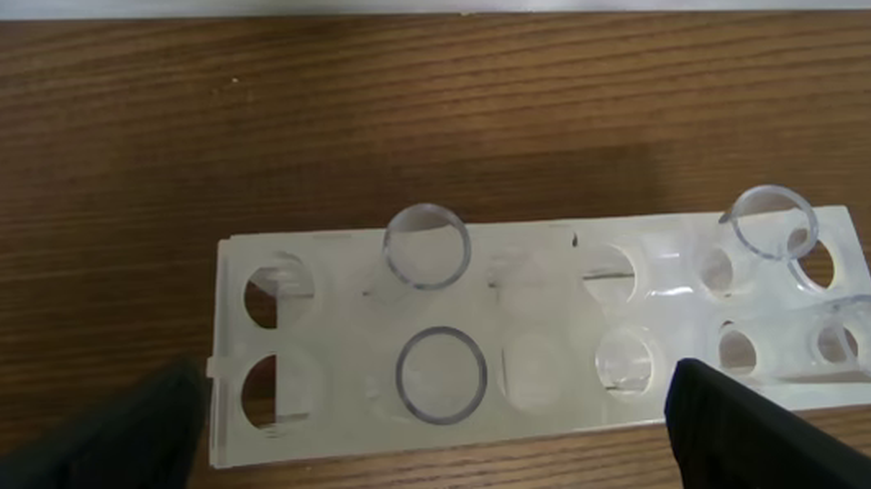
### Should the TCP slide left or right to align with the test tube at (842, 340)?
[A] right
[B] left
A

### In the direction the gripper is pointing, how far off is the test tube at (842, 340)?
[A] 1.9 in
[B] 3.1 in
A

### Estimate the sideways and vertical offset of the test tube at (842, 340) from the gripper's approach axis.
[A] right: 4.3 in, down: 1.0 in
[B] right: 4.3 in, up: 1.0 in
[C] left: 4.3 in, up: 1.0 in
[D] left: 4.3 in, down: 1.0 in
A

